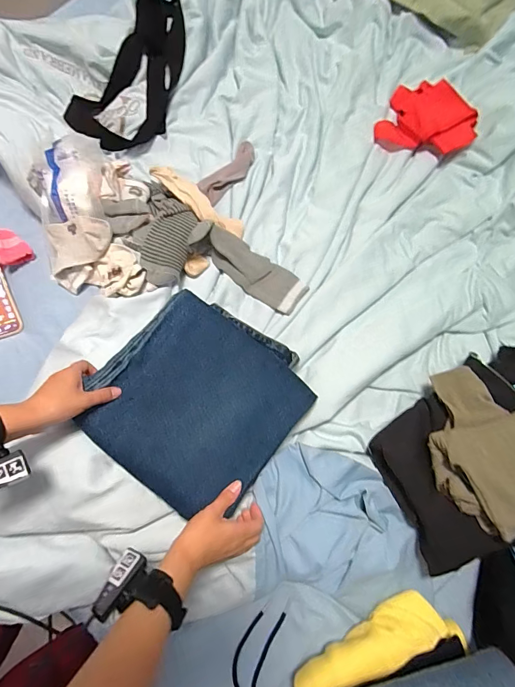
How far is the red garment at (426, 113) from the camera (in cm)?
73.8
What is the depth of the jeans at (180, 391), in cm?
55.0
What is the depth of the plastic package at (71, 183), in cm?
60.7
